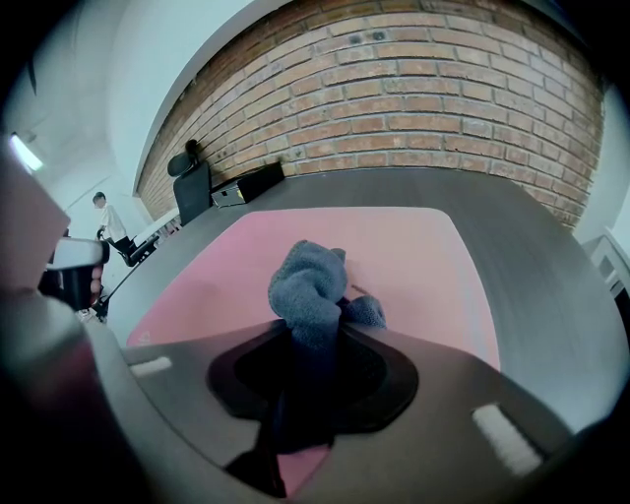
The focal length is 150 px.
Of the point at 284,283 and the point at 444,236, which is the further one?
the point at 444,236

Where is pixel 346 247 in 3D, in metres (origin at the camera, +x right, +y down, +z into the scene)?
(0.041, -0.001, 0.189)

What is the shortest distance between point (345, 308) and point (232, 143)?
871mm

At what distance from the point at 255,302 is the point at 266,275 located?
0.132 ft

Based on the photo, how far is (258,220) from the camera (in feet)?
1.06

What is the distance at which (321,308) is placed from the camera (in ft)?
0.29

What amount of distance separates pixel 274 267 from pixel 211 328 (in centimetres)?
10.7

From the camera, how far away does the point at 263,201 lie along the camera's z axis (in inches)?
17.35

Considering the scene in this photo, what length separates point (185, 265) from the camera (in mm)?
262

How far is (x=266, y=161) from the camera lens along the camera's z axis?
24.12 inches

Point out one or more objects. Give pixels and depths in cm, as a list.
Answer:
- cloth (310, 286): 10.4 cm

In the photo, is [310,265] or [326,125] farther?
[326,125]

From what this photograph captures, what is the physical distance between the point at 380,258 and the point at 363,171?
1.316ft

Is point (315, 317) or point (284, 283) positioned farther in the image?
point (284, 283)

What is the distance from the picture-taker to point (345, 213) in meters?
0.26

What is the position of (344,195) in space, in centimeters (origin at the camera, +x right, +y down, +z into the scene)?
(6.7, -12.2, 32.9)

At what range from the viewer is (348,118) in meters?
0.39

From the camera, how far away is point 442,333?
8.6 centimetres
